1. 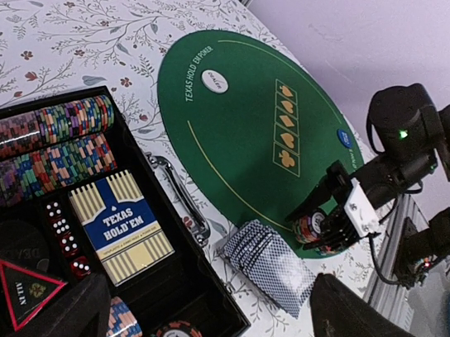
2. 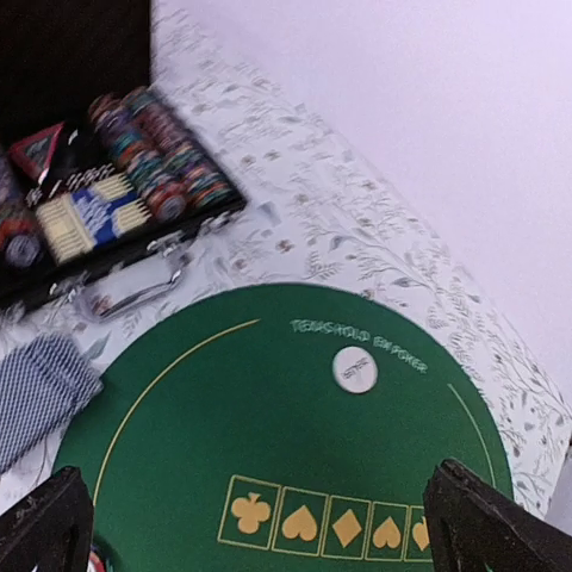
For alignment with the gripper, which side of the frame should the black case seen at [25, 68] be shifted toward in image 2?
right
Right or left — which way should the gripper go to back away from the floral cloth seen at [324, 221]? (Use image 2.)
left
